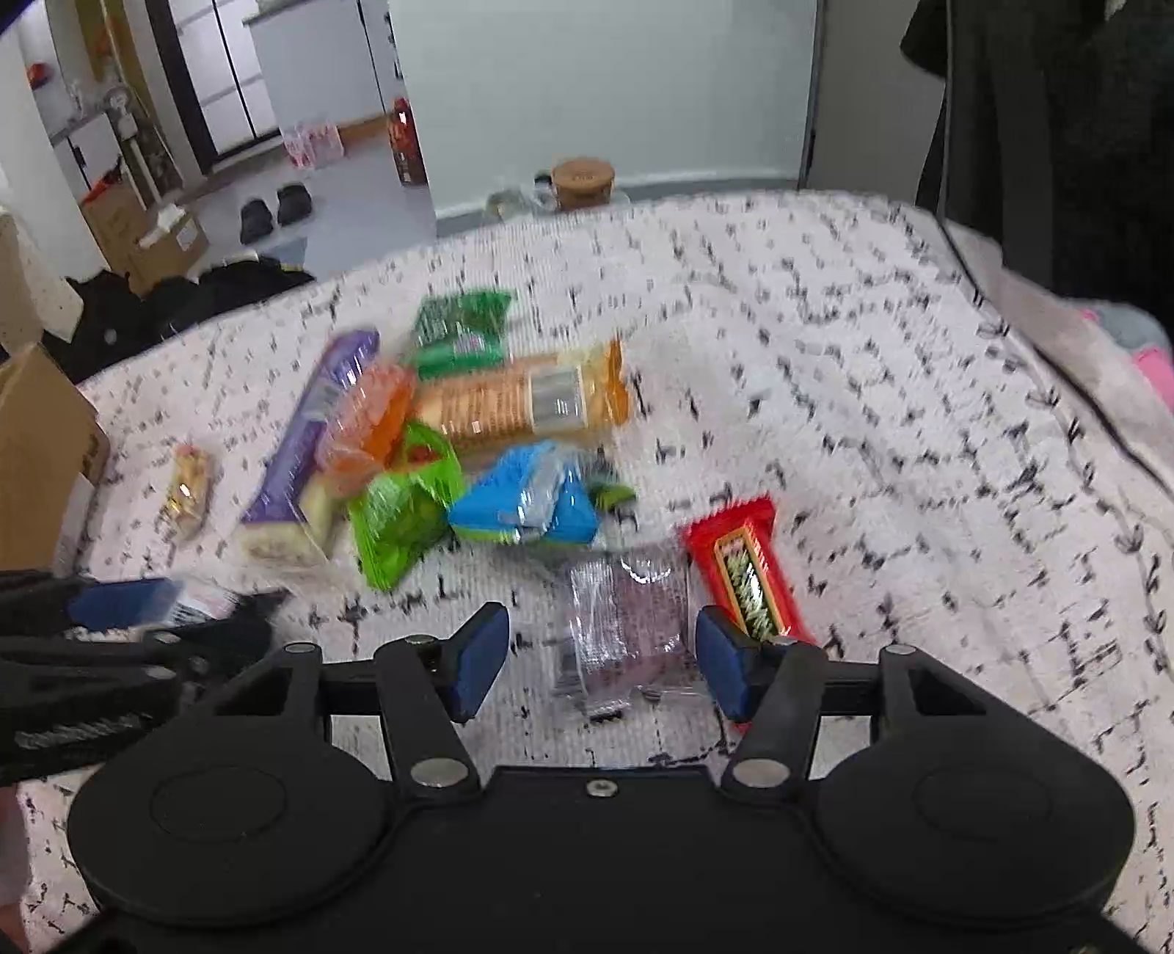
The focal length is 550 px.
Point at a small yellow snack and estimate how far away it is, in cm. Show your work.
Pixel: (569, 395)
Endpoints: (424, 423), (624, 385)
Apparent span = √((624 - 424)² + (423 - 385)²) = 204 px
Real span ≈ 7.7 cm
Depth = focal length × real span / apparent span = 550 × 7.7 / 204 = 20.8 cm
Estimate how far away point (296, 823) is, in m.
0.04
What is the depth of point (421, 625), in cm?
18.2
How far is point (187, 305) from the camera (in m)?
0.78
